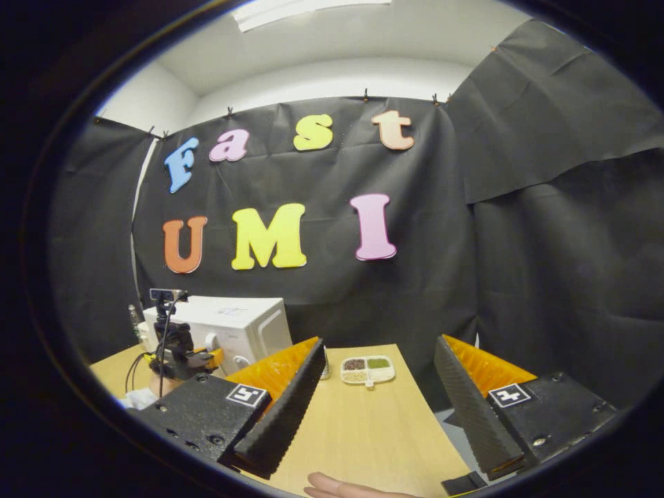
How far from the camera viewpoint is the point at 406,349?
0.845 m

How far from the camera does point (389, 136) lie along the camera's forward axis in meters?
0.923

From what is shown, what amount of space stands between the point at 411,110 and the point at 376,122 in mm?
239

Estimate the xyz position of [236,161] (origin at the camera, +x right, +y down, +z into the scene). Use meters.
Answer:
(-0.518, -0.509, 1.006)

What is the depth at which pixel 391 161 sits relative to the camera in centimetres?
92.3

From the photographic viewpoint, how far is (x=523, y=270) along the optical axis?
52.0 centimetres

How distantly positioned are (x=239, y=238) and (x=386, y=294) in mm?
721

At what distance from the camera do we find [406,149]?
35.91 inches

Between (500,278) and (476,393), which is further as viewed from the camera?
(500,278)

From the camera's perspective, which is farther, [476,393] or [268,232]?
[268,232]

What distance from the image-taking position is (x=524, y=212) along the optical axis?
0.503m

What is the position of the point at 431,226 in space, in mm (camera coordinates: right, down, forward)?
(422, -112, 871)

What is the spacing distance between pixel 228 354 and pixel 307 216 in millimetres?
693

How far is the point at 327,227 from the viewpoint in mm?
939

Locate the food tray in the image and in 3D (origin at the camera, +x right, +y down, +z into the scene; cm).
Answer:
(367, 369), at (9.3, 42.3, 58.6)

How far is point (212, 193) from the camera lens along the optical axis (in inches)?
39.07

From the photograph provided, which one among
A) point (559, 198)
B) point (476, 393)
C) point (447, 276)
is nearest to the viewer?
point (476, 393)

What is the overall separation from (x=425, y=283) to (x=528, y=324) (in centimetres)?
46.8

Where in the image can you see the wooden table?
[357,428]
